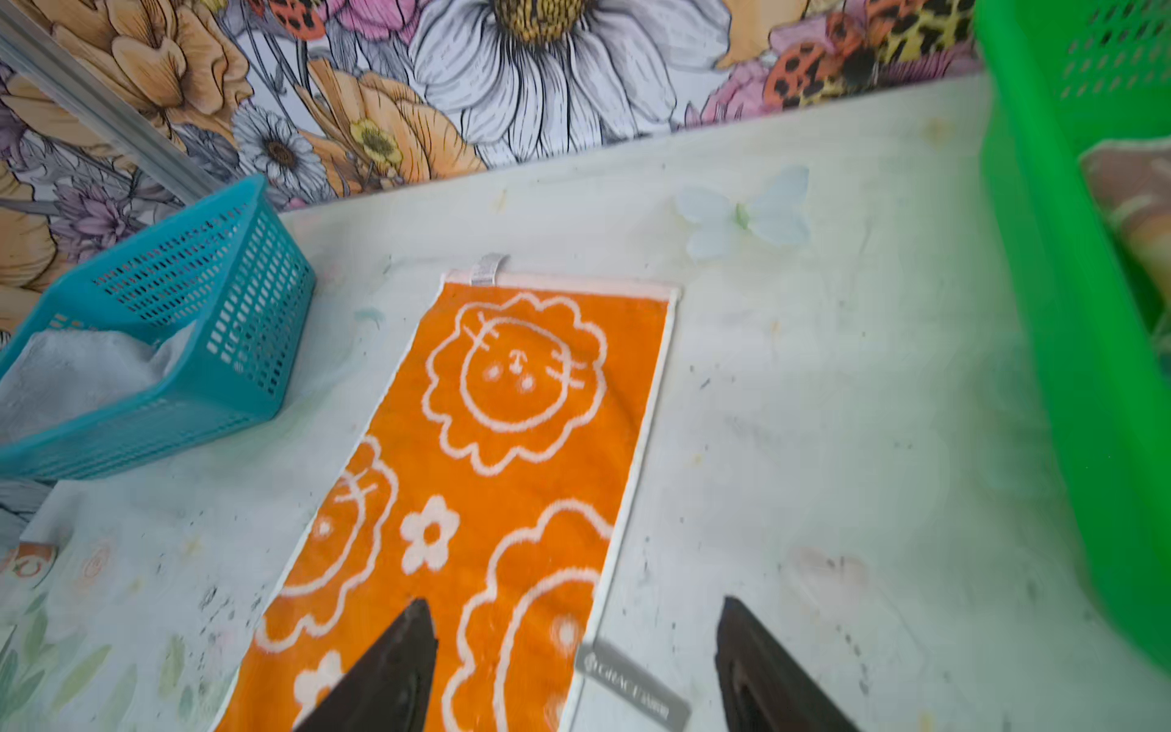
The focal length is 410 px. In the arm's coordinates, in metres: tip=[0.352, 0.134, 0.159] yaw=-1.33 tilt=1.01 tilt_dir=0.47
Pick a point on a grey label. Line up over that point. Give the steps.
Grey label: pixel (604, 664)
Where the gripper would land: (670, 623)
Offset right in the image: about -0.038 m
Offset up in the image: about -0.018 m
Image right, in the arm's axes = (cos(yaw), sin(yaw)) = (cos(-1.33), sin(-1.33)) = (0.238, -0.971)
Image up, in the arm's axes = (-sin(yaw), cos(yaw)) = (0.971, 0.238)
Move = offset right * image right + offset up * image up = -0.038 * (0.238, -0.971) + (-0.018) * (0.971, 0.238) = (-0.027, 0.033) m
Goal = tip + move = (0.352, 0.134) + (-0.027, 0.033) = (0.325, 0.167) m
Length of the move = sqrt((-0.027)^2 + 0.033^2) = 0.043 m
Already lined up (within 0.02 m)? 0.043 >= 0.02, so no
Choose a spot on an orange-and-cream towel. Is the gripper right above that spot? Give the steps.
Orange-and-cream towel: pixel (473, 512)
Where the gripper would land: (670, 623)
Offset right in the image: about -0.130 m
Offset up in the image: about 0.067 m
Image right, in the arm's axes = (cos(yaw), sin(yaw)) = (cos(-1.33), sin(-1.33)) = (0.238, -0.971)
Image up, in the arm's axes = (-sin(yaw), cos(yaw)) = (0.971, 0.238)
Move = offset right * image right + offset up * image up = -0.130 * (0.238, -0.971) + 0.067 * (0.971, 0.238) = (0.034, 0.142) m
Goal = tip + move = (0.352, 0.134) + (0.034, 0.142) = (0.386, 0.276) m
Length of the move = sqrt(0.034^2 + 0.142^2) = 0.146 m
Lined up (within 0.02 m)? 0.146 >= 0.02, so no
